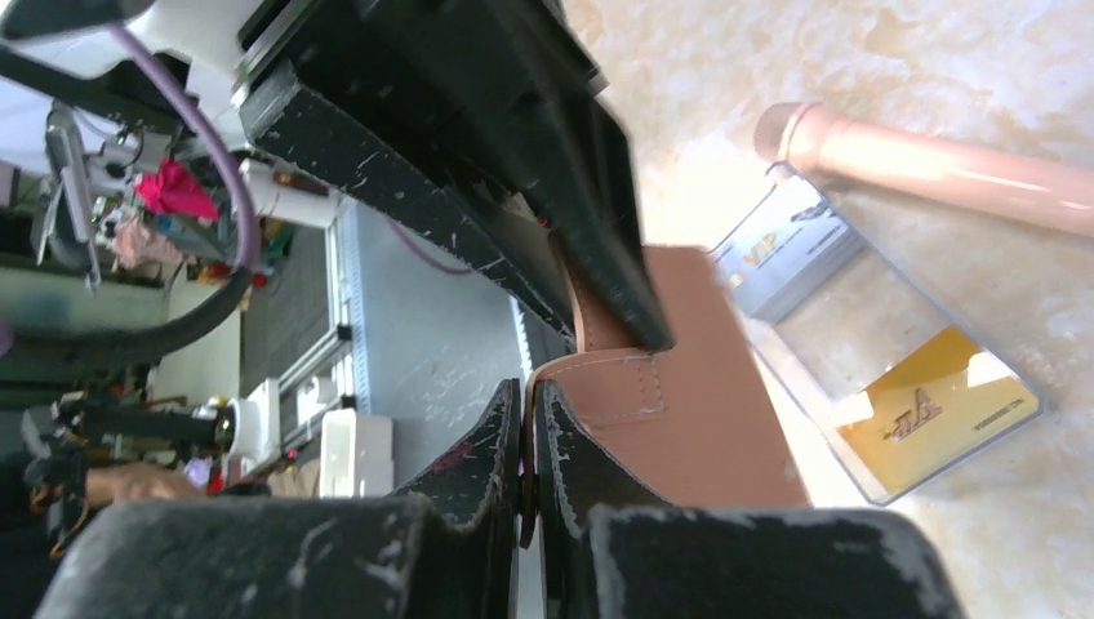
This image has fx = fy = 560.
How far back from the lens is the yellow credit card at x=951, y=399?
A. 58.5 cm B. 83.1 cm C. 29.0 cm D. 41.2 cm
C
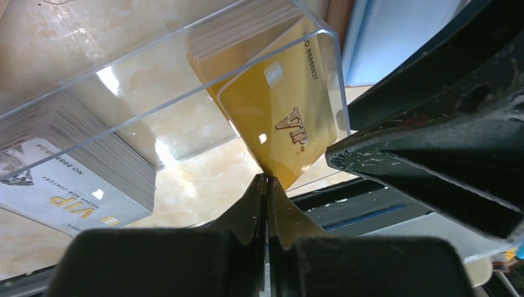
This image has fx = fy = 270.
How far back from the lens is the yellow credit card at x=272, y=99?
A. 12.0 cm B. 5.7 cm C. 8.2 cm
A
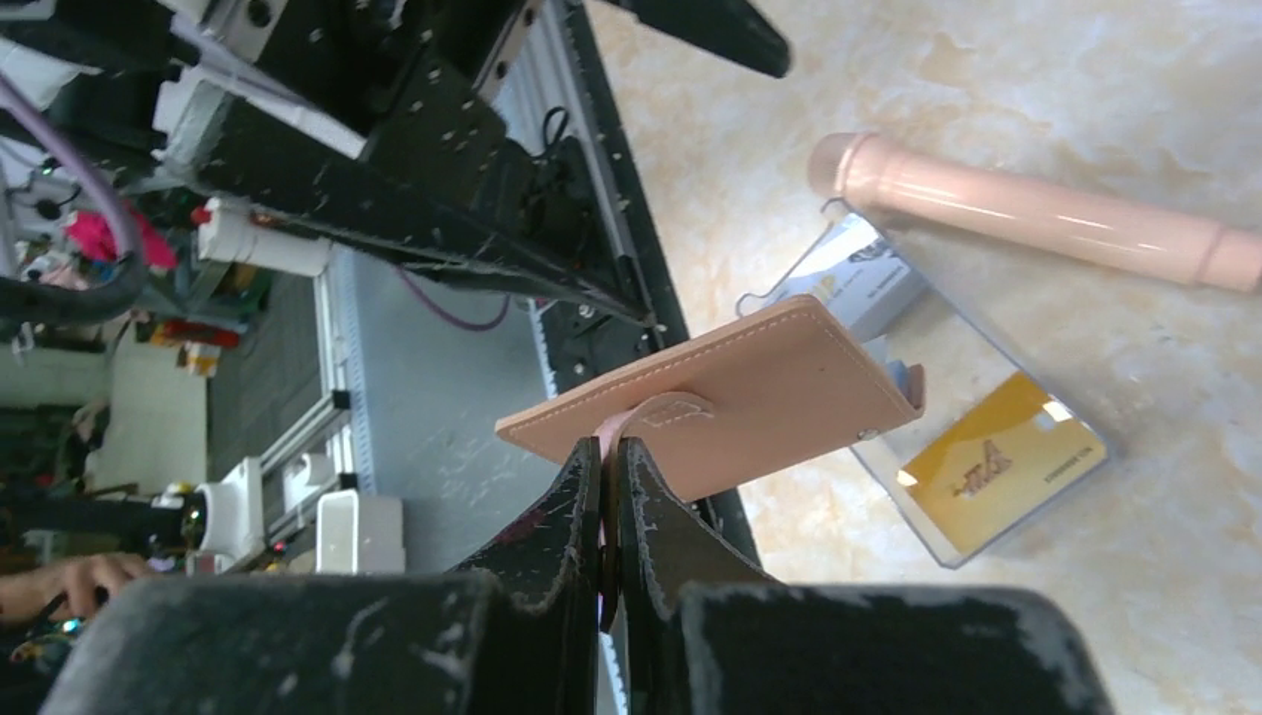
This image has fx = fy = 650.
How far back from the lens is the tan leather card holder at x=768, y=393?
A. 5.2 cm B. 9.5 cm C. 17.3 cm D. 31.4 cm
C
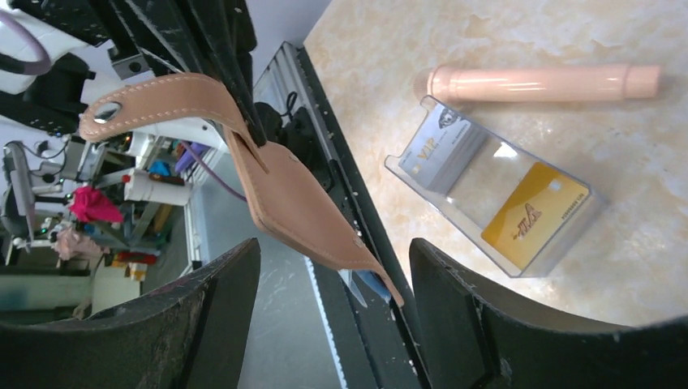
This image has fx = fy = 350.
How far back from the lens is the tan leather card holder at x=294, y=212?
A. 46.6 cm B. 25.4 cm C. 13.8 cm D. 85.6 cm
C
